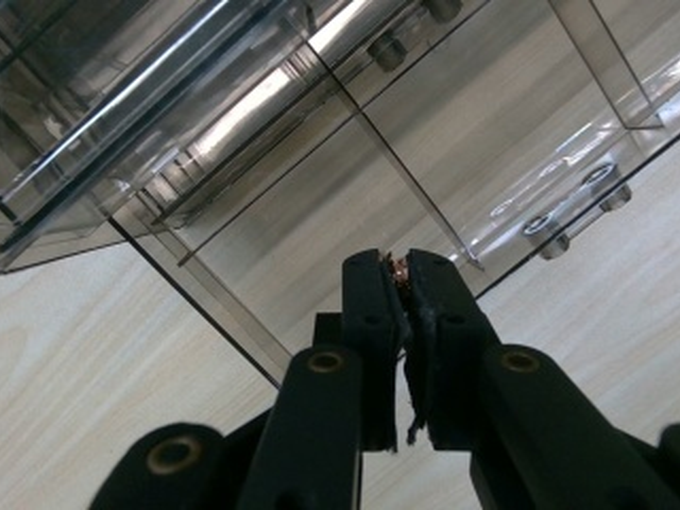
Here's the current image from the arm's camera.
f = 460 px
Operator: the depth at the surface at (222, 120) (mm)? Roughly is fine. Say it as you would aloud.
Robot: One hundred eighty-five millimetres.
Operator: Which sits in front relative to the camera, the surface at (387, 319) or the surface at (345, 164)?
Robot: The surface at (387, 319).
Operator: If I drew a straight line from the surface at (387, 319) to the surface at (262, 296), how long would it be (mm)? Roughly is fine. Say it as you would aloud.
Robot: One hundred twenty-two millimetres.
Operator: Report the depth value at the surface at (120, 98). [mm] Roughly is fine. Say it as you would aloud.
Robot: Eighty-one millimetres.
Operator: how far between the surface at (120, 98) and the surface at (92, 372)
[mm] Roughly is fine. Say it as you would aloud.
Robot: One hundred fifty-seven millimetres.
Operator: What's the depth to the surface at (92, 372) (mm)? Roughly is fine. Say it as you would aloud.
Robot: One hundred ninety-nine millimetres.
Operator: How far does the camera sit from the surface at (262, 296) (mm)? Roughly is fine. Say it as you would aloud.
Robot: One hundred ninety-five millimetres.
